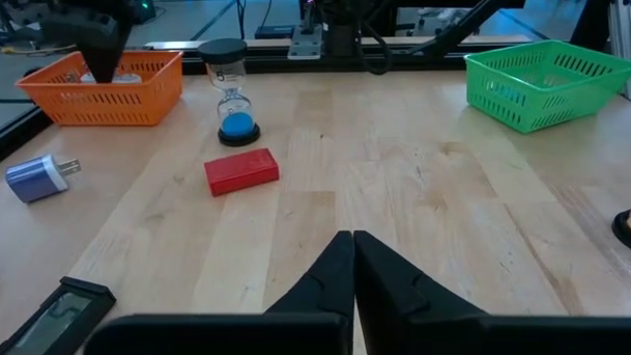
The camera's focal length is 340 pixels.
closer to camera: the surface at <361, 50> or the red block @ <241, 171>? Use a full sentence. Comparing the surface at <361, 50> with the red block @ <241, 171>, the nearer to the camera is the red block @ <241, 171>.
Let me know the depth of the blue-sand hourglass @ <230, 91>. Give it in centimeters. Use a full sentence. The estimated depth of the blue-sand hourglass @ <230, 91> from the camera is 33.6 cm.
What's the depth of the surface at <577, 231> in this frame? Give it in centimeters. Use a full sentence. Relative to the camera, the surface at <577, 231> sits at a depth of 25.0 cm.
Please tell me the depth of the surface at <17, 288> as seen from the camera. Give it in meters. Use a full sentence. The distance from the camera to the surface at <17, 288> is 0.226 m.
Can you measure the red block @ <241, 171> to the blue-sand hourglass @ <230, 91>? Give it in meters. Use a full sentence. The real-world distance between the red block @ <241, 171> and the blue-sand hourglass @ <230, 91> is approximately 0.091 m.
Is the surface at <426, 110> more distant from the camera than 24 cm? yep
